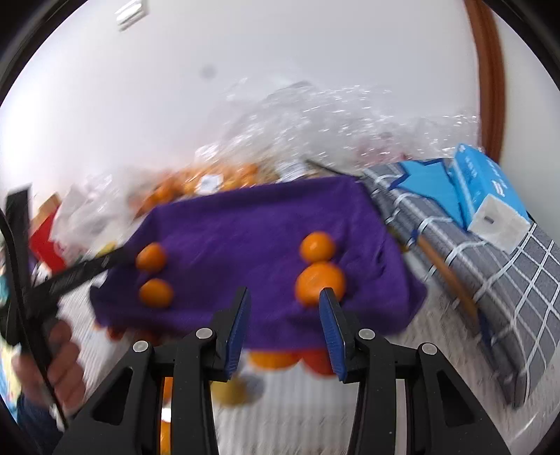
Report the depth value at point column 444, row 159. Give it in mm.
Maybe 277 millimeters.

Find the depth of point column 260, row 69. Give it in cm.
The camera is 32.2 centimeters from point column 260, row 69.

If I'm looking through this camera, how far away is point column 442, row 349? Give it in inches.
It's about 4.9 inches away.

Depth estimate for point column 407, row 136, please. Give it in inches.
Point column 407, row 136 sits about 13.1 inches away.

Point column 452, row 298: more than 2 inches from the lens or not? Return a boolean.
True

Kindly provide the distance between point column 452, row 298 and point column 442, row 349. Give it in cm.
Looks like 5.1 centimeters.

